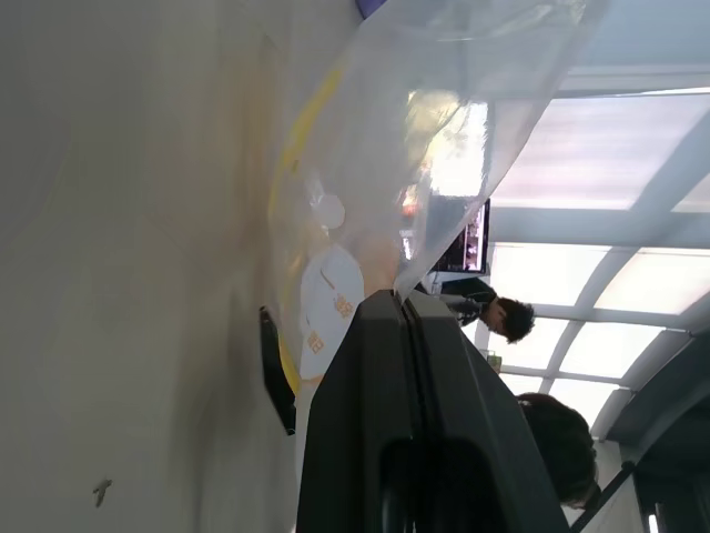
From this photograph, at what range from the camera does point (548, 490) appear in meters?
0.055

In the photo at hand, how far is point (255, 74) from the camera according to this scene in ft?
0.712

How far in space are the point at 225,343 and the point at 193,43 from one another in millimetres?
126

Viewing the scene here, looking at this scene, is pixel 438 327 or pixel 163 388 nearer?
pixel 438 327

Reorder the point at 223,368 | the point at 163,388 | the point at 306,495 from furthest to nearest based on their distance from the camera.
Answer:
the point at 223,368
the point at 163,388
the point at 306,495

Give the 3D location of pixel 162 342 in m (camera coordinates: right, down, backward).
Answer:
(-0.070, 0.027, -0.161)

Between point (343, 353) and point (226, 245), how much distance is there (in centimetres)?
14.0

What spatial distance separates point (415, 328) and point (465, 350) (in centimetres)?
1.0

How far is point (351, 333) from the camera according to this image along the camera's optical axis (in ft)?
0.252

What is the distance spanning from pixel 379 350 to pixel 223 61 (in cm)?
16.9

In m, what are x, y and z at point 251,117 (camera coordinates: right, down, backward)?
(-0.050, -0.075, -0.214)

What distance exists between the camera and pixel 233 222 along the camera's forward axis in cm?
20.3

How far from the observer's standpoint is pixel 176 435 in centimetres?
17.1

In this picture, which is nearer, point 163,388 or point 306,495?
point 306,495

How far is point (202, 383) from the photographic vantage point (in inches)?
7.31

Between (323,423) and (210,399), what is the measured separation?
145 mm

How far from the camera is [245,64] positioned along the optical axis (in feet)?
0.680

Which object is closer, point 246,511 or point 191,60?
point 191,60

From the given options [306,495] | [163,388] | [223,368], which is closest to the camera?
[306,495]

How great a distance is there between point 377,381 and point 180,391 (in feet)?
0.432

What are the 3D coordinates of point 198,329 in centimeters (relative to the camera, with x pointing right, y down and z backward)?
(-6.4, 2.5, -18.1)

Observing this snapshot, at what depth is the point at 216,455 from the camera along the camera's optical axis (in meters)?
0.198

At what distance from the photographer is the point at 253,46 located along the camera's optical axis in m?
0.214
